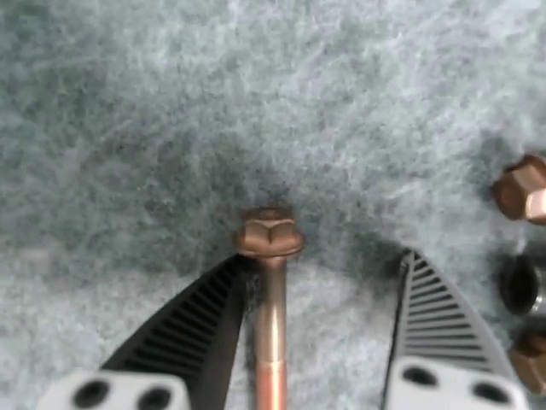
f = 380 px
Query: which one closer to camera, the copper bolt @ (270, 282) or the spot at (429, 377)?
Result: The spot at (429, 377)
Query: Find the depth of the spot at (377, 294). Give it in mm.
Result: Roughly 123 mm
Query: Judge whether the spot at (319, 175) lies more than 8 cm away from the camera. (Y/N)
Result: Y
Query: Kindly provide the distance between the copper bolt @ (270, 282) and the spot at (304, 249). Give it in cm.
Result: Roughly 1.6 cm
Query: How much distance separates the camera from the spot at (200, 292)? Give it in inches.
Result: Roughly 4.2 in
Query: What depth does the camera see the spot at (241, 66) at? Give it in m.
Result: Roughly 0.109 m
